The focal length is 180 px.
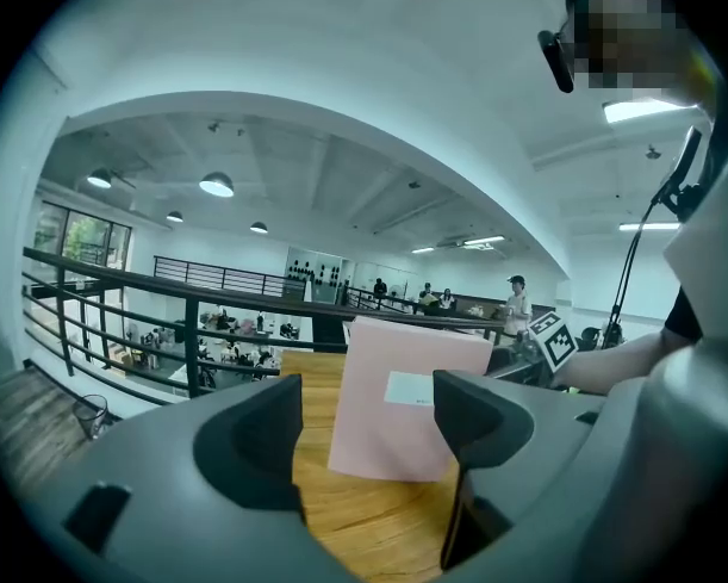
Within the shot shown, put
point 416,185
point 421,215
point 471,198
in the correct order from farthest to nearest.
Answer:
point 421,215
point 416,185
point 471,198

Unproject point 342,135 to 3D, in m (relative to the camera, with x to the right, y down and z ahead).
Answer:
(-0.150, -1.068, 0.991)

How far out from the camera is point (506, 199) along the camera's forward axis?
1.459 meters

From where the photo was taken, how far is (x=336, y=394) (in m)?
0.557

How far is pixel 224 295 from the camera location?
77.1 centimetres

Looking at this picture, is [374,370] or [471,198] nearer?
[374,370]

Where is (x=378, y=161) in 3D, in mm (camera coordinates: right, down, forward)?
(271, -2493, 2988)

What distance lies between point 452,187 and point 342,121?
106.2cm

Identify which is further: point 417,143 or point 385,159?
point 385,159

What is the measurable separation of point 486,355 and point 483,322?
158.5 centimetres

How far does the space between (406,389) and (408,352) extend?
0.063 meters

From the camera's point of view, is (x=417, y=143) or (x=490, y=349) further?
(x=417, y=143)

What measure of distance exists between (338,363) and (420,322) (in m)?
0.647

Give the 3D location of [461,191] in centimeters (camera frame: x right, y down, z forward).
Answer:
(88.4, -90.3, 137.8)

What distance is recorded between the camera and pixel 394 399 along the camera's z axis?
258 millimetres

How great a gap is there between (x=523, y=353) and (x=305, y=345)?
3.151ft

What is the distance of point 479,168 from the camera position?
127.5cm

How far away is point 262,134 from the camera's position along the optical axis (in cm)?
234.7

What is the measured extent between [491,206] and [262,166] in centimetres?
460.8

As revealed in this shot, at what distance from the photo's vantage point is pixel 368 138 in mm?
1001

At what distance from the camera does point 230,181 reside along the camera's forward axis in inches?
75.92

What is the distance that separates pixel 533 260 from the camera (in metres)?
3.868

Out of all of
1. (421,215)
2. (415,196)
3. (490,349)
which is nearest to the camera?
(490,349)
